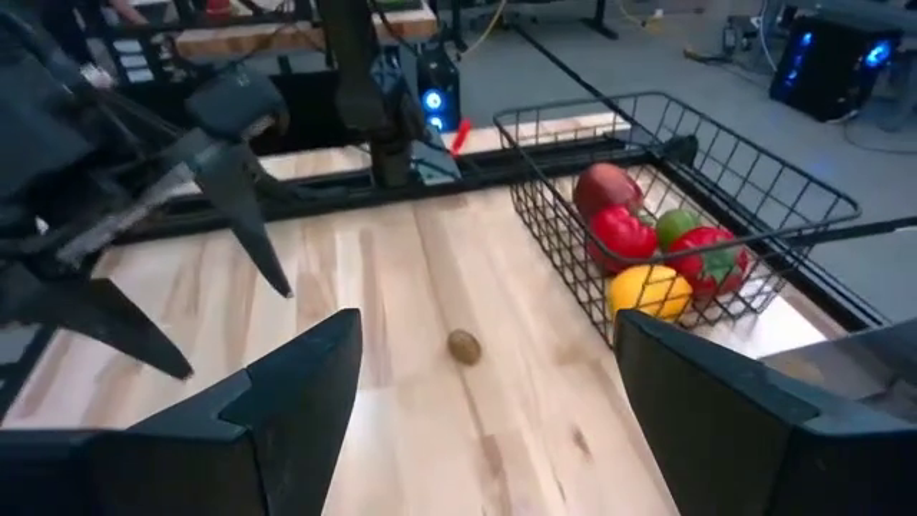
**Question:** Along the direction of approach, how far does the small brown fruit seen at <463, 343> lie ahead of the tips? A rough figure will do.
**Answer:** Estimated 26 cm.

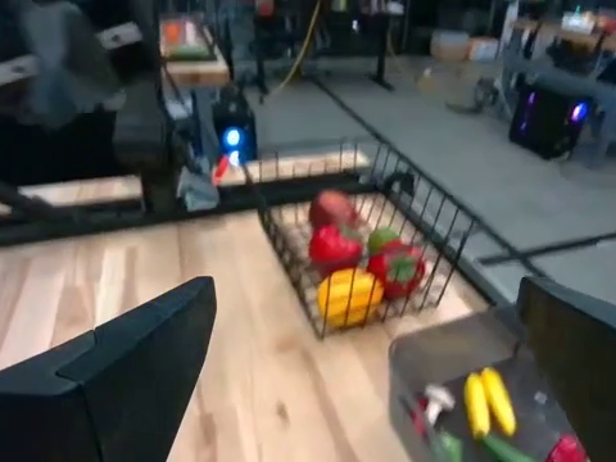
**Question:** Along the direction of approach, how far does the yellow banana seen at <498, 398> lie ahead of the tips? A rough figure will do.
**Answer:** Estimated 21 cm.

